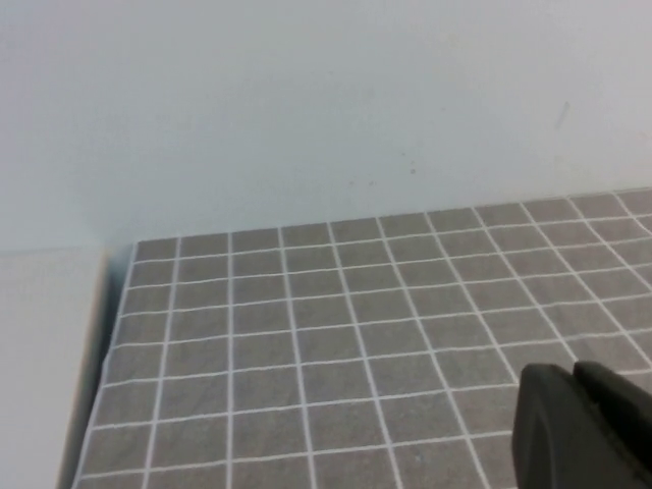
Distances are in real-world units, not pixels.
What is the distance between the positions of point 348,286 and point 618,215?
30.5 centimetres

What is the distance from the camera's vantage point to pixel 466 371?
1.440 feet

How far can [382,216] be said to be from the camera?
25.44 inches

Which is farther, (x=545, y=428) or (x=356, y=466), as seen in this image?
(x=356, y=466)

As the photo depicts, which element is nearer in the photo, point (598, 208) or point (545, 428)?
point (545, 428)

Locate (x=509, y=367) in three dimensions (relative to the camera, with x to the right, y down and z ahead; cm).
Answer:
(13.4, 8.2, 44.1)

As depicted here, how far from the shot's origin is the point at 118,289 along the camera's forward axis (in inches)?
22.90

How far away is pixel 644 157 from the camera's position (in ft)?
2.17

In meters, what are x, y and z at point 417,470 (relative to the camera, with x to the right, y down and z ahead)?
(0.056, 0.129, 0.367)

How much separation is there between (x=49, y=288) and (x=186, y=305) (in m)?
0.13

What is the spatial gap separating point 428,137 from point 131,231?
0.31 m

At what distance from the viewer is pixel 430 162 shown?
0.62 m

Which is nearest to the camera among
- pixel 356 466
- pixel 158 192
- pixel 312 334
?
pixel 356 466

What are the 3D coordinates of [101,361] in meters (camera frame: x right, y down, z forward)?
(-0.174, 0.085, 0.488)

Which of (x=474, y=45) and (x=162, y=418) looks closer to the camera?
(x=162, y=418)

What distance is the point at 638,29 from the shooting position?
0.58 meters

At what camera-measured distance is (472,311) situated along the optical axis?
50.1 centimetres

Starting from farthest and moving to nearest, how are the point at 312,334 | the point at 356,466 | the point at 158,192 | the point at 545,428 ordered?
1. the point at 158,192
2. the point at 312,334
3. the point at 356,466
4. the point at 545,428

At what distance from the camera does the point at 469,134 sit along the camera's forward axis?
0.61m

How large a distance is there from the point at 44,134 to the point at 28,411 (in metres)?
0.25

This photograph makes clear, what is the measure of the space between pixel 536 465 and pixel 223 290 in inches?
17.89

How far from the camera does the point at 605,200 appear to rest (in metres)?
0.66

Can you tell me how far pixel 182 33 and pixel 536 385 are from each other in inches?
19.00
